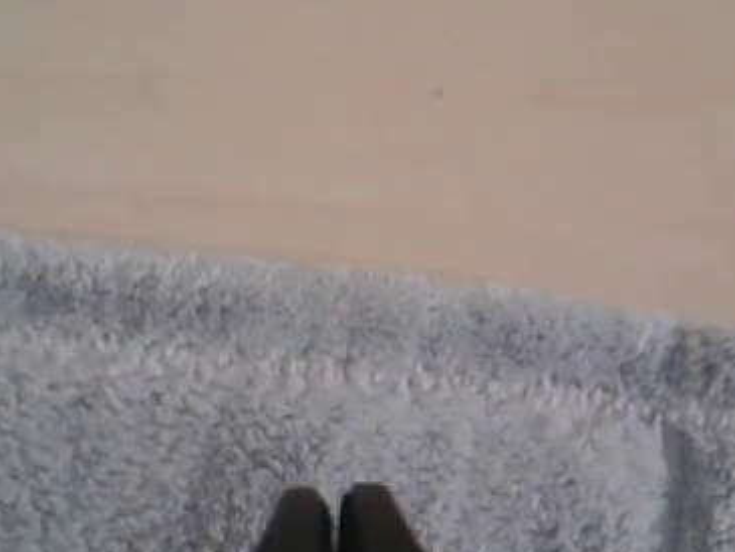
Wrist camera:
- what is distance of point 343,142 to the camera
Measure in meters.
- 0.200 meters.
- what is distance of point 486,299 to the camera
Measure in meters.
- 0.195 meters.
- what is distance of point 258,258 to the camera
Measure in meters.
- 0.191 meters.
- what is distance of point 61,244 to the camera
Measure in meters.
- 0.186 meters.
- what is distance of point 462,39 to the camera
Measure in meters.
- 0.210 meters.
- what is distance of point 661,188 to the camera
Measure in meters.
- 0.207 meters.
